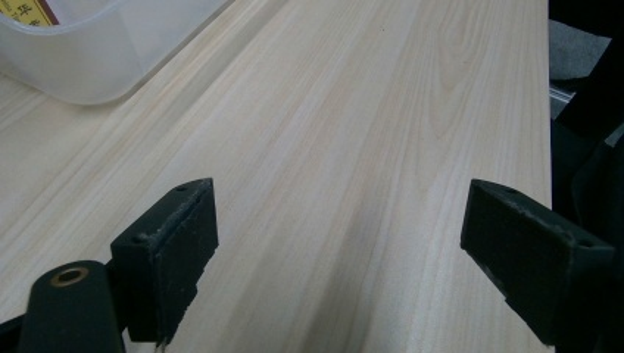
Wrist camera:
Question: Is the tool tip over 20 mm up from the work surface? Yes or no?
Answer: Yes.

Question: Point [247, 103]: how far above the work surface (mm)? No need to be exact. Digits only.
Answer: 0

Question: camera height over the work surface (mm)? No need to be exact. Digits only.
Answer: 137

